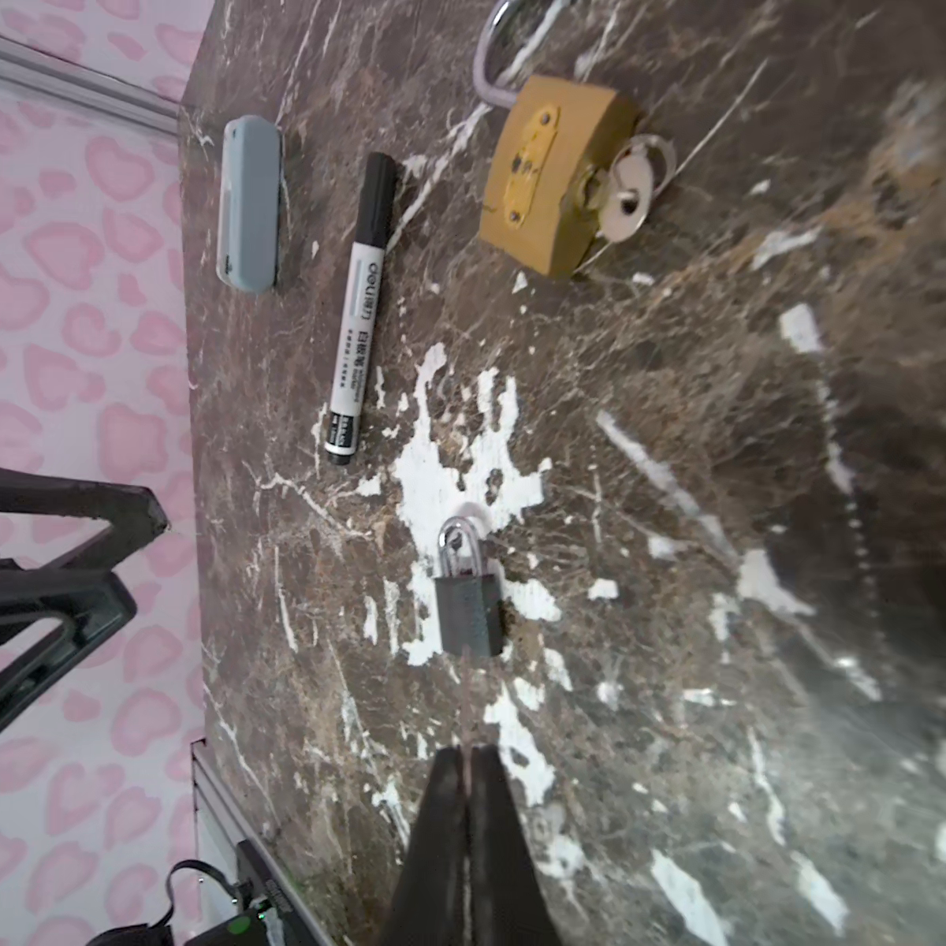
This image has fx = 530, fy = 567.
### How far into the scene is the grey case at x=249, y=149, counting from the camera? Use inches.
13.9 in.

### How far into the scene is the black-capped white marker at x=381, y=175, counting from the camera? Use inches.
9.6 in.

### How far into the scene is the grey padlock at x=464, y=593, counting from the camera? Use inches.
8.0 in.

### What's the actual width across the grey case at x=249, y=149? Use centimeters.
3.9 cm.

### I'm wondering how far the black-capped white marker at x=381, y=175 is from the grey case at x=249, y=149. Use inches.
6.6 in.

